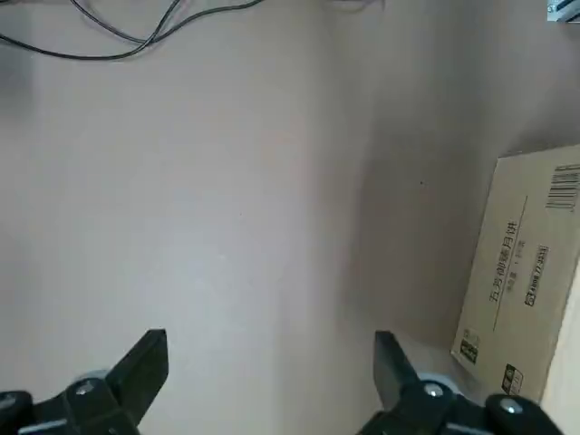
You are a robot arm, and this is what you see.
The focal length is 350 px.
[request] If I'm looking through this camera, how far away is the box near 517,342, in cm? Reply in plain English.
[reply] The depth of the box near 517,342 is 44.8 cm.
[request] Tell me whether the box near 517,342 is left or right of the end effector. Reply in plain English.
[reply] Horizontally, the box near 517,342 is offset from the gripper to the right.
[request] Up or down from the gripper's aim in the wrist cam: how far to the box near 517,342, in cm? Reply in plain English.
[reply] Relative to where the jaws point in the wrist view, the box near 517,342 is 13.9 cm down.
